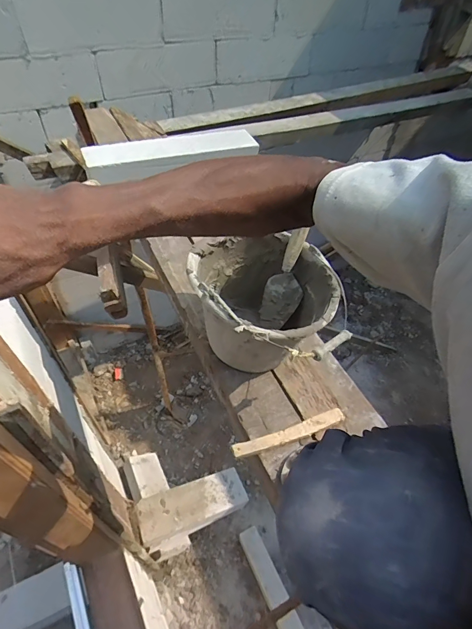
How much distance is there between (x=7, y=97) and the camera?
66.40 inches

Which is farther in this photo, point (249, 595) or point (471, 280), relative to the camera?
point (249, 595)

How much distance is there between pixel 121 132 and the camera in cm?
145.3

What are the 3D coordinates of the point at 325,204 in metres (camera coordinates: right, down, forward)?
(0.080, -0.098, 0.322)

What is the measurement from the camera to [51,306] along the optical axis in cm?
252.9

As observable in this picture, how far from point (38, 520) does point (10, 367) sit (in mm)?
345

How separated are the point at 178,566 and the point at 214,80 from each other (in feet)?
9.511

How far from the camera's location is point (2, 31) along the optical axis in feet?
5.205

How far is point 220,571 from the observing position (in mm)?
2162

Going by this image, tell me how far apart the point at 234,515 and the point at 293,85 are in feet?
8.825

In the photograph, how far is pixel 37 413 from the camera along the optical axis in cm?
89.4

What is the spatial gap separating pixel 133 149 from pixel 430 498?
0.967 metres

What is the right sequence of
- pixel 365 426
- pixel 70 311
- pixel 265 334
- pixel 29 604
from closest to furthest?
pixel 265 334 < pixel 365 426 < pixel 29 604 < pixel 70 311

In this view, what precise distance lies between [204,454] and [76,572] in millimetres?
1393

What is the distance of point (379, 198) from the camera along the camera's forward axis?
0.941ft

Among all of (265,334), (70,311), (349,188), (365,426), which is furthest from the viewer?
(70,311)

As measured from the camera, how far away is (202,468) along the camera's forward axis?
8.211ft

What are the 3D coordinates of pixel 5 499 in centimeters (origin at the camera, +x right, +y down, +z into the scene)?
(-43.2, 34.7, 67.9)

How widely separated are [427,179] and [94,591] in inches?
59.16

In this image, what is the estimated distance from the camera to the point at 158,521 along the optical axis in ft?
6.089

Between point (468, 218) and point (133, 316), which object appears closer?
point (468, 218)

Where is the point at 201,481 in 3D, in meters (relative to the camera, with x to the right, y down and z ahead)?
(-0.203, 0.970, 2.107)

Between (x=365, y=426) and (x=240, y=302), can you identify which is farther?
(x=240, y=302)
